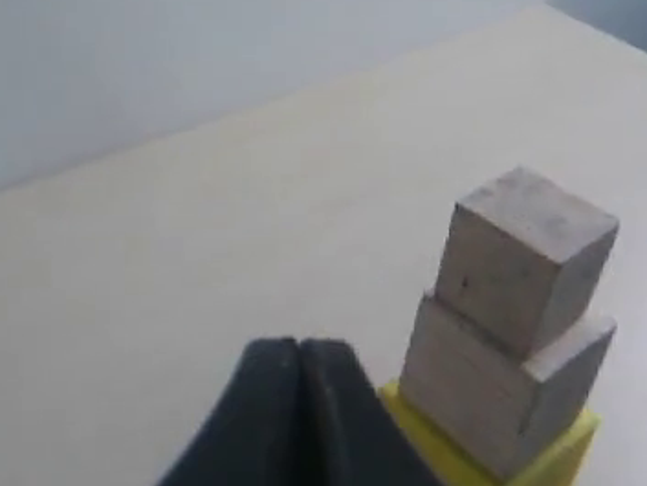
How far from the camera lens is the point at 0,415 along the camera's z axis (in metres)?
0.49

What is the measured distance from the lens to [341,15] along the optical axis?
2.472 ft

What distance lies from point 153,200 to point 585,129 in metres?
0.41

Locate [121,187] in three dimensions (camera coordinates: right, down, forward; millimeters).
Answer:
(-148, -40, 657)

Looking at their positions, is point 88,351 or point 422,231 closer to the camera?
point 88,351

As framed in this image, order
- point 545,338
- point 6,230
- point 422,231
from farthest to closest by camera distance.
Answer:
point 422,231 → point 6,230 → point 545,338

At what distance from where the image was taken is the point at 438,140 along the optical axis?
77.2 cm

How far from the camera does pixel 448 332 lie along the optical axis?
305 millimetres

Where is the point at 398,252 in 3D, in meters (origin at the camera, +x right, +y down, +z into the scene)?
(0.053, 0.006, 0.646)

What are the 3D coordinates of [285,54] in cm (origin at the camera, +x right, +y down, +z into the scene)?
(-3.2, -15.6, 73.3)

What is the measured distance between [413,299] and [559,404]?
0.29m

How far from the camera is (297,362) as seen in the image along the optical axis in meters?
0.11

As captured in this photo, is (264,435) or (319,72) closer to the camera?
(264,435)

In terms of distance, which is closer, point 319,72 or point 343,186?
point 343,186

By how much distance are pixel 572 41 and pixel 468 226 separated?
751 mm

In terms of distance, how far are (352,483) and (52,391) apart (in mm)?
453

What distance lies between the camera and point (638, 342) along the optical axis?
61.1 cm

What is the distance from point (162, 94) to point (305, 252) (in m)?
0.16

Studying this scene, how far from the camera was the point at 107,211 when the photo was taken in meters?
0.63

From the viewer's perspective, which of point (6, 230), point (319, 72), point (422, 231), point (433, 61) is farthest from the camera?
point (433, 61)

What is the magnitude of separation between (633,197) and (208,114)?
1.159 ft

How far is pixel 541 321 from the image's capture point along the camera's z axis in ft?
0.92

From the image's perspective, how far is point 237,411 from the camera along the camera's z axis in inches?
3.80
